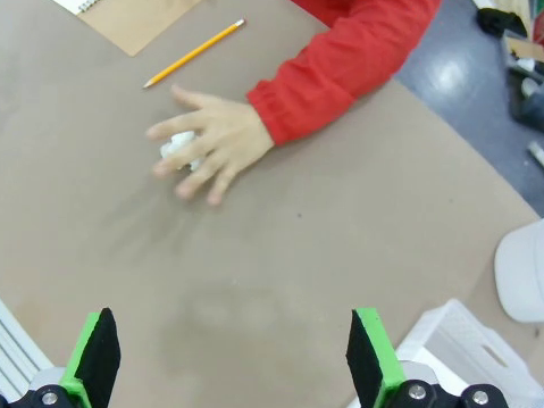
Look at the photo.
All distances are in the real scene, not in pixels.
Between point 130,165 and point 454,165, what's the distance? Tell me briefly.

distance from point 130,165 to point 454,165 is roughly 44.0 cm

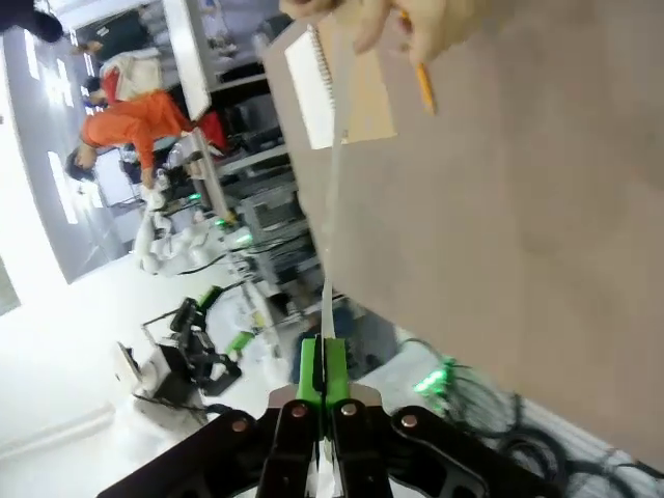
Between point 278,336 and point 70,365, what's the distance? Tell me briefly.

distance from point 278,336 to point 70,365 is roughly 233.9 cm

